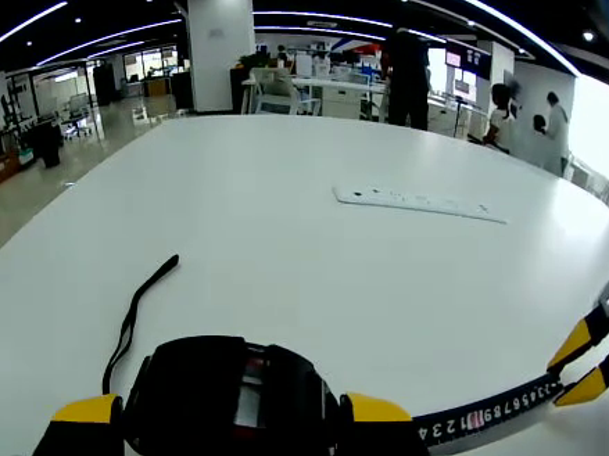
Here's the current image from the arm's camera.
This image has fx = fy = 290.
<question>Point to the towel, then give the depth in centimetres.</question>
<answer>No towel in view, so I can't say.</answer>
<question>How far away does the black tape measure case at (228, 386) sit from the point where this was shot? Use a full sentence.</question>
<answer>The black tape measure case at (228, 386) sits 8 cm from the camera.</answer>
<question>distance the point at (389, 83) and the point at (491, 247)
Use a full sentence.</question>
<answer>The direct distance between the point at (389, 83) and the point at (491, 247) works out to 285 cm.</answer>
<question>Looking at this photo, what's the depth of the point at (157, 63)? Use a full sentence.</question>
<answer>The estimated depth of the point at (157, 63) from the camera is 478 cm.</answer>
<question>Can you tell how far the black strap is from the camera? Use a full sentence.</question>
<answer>Measured from the camera, the black strap is 18 cm away.</answer>
